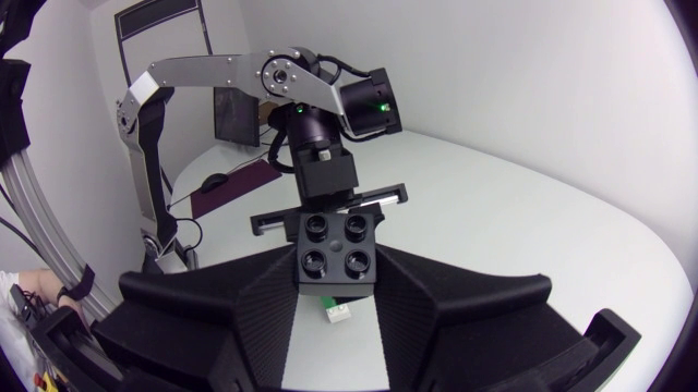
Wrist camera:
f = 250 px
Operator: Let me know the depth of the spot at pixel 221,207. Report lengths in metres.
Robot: That's 0.745 metres.
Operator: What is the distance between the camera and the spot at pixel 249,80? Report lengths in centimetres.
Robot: Maybe 25.4 centimetres.
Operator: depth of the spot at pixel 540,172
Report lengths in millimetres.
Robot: 550 millimetres, roughly.
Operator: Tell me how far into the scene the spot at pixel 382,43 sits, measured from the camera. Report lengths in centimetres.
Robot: Close to 85.7 centimetres.
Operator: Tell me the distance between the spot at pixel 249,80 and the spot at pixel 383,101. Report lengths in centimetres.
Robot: Around 15.3 centimetres.
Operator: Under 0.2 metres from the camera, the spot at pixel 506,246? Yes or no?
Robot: no
